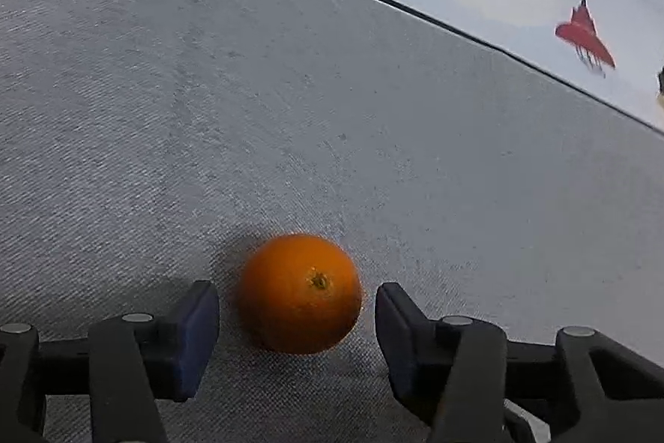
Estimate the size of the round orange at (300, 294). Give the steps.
True size ≈ 3.8 cm
Edges: (239, 279), (359, 309)
Size in pixels = sqrt((359 - 239)^2 + (309 - 279)^2) = 124 px
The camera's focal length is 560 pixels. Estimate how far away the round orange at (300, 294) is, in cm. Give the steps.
Distance = focal length * true size / size in pixels = 560 * 3.8 / 124 = 17.2 cm
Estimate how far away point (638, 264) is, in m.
0.30
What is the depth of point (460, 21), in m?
0.34
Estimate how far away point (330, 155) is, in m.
0.23
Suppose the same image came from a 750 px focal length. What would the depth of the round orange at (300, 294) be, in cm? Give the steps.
Distance = focal length * true size / size in pixels = 750 * 3.8 / 124 = 23.0 cm
